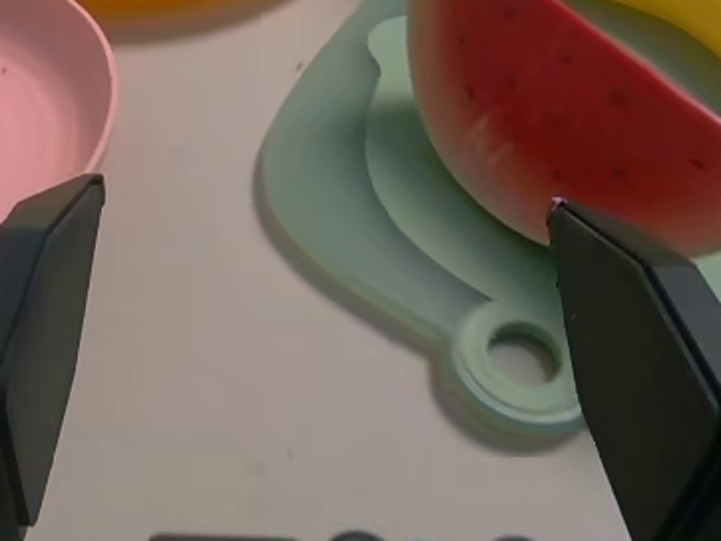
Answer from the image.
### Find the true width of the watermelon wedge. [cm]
About 6.0 centimeters, judging by the image.

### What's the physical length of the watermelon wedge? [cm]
11.3 centimeters end to end.

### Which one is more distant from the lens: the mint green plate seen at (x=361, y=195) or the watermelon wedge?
The mint green plate is the farther one.

